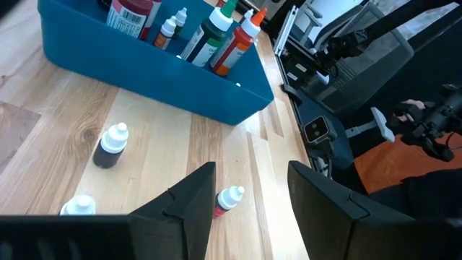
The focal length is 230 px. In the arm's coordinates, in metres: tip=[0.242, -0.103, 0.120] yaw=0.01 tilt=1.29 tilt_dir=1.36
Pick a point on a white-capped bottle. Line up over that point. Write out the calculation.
White-capped bottle: at (81, 206)
Spot straight below the gripper: (145, 259)
Error right in the image ≈ -0.057 m
Error up in the image ≈ 0.001 m
Image right, in the arm's axes = (cos(yaw), sin(yaw)) = (cos(0.01), sin(0.01)) = (1.000, 0.010)
Image up, in the arm's axes = (-sin(yaw), cos(yaw)) = (-0.010, 1.000)
Move = error right × image right + error up × image up = -0.057 × (1.000, 0.010) + 0.001 × (-0.010, 1.000) = (-0.057, 0.000) m
Target = tip + move = (0.242, -0.103) + (-0.057, 0.000) = (0.185, -0.103) m
Distance to move = √((-0.057)² + 0.000²) = 0.057 m
Lined up before moving (within 0.02 m)? 0.057 ≥ 0.02, so no
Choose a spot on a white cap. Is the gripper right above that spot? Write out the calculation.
White cap: at (114, 138)
Spot straight below the gripper: (145, 259)
Error right in the image ≈ -0.060 m
Error up in the image ≈ 0.058 m
Image right, in the arm's axes = (cos(yaw), sin(yaw)) = (cos(0.01), sin(0.01)) = (1.000, 0.010)
Image up, in the arm's axes = (-sin(yaw), cos(yaw)) = (-0.010, 1.000)
Move = error right × image right + error up × image up = -0.060 × (1.000, 0.010) + 0.058 × (-0.010, 1.000) = (-0.061, 0.057) m
Target = tip + move = (0.242, -0.103) + (-0.061, 0.057) = (0.181, -0.046) m
Distance to move = √((-0.061)² + 0.057²) = 0.083 m
Lined up (within 0.02 m)? 0.083 ≥ 0.02, so no
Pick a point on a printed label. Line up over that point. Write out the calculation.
Printed label: at (125, 21)
Spot straight below the gripper: (145, 259)
Error right in the image ≈ -0.106 m
Error up in the image ≈ 0.178 m
Image right, in the arm's axes = (cos(yaw), sin(yaw)) = (cos(0.01), sin(0.01)) = (1.000, 0.010)
Image up, in the arm's axes = (-sin(yaw), cos(yaw)) = (-0.010, 1.000)
Move = error right × image right + error up × image up = -0.106 × (1.000, 0.010) + 0.178 × (-0.010, 1.000) = (-0.108, 0.177) m
Target = tip + move = (0.242, -0.103) + (-0.108, 0.177) = (0.134, 0.074) m
Distance to move = √((-0.108)² + 0.177²) = 0.207 m
Lined up before moving (within 0.02 m)? 0.207 ≥ 0.02, so no
